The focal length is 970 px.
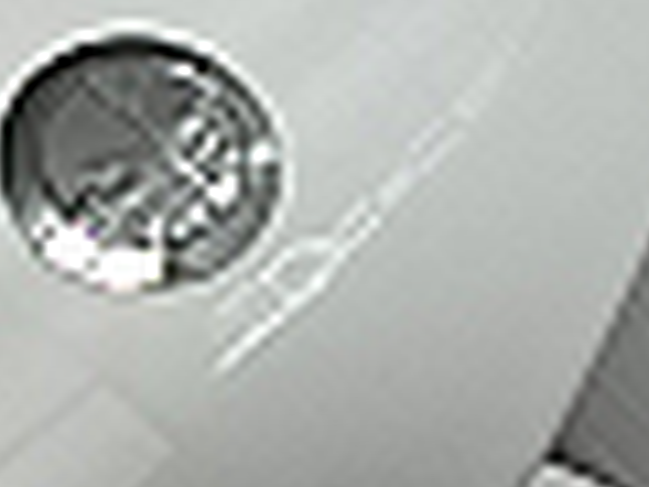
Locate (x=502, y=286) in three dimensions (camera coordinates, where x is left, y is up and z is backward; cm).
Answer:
(-4.4, -1.1, -23.5)

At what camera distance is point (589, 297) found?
0.791 ft

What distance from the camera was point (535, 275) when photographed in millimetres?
238

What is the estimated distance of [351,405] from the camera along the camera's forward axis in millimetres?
214

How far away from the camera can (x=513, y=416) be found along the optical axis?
0.22 metres

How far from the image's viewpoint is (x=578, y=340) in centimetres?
23.7

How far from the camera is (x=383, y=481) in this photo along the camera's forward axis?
21.0cm

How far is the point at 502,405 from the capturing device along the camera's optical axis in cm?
22.4

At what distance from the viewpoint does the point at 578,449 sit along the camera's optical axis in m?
0.70

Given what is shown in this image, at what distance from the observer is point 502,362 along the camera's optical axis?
0.746 ft
